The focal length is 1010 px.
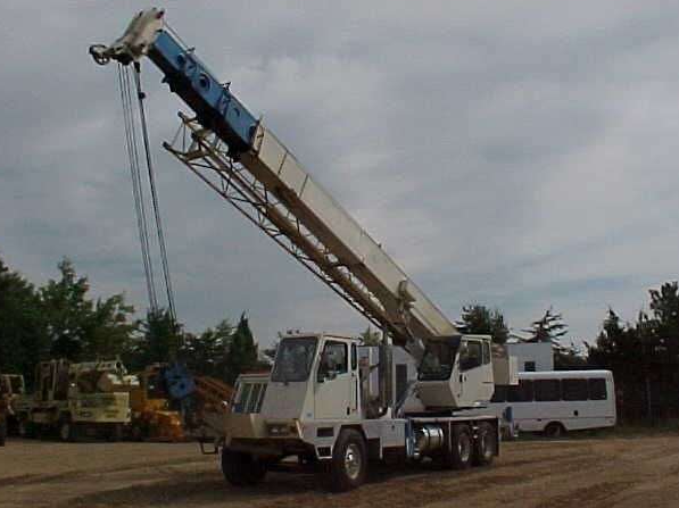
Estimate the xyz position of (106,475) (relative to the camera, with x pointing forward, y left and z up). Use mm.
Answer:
(22600, 5212, -4958)

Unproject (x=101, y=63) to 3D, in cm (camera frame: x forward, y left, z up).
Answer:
(1718, 404, 325)

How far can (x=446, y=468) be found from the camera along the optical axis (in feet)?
73.2

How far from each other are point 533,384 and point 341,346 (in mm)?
21930

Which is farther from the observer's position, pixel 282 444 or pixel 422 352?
pixel 422 352

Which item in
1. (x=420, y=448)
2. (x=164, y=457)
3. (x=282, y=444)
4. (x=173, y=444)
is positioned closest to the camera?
(x=282, y=444)

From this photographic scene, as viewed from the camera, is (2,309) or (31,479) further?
(2,309)

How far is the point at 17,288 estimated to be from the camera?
5260 centimetres

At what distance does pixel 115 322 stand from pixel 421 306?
3617cm

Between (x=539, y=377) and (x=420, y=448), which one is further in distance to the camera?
(x=539, y=377)

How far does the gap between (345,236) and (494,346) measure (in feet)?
19.4

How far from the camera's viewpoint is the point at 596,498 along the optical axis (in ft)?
54.7

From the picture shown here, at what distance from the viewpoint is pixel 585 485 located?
60.8 ft

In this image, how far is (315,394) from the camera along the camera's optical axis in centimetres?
1809

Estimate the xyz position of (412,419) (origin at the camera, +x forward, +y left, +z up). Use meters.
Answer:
(21.09, -1.51, -3.46)

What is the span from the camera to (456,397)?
879 inches

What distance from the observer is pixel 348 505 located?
53.3ft

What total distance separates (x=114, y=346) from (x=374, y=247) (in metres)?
36.4

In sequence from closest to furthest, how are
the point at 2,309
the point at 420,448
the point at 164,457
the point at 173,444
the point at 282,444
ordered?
the point at 282,444
the point at 420,448
the point at 164,457
the point at 173,444
the point at 2,309

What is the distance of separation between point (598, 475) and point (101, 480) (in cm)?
1031

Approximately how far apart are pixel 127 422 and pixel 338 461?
21.8 meters

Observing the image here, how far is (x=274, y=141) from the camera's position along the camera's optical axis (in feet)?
65.1

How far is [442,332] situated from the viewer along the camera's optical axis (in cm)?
2335
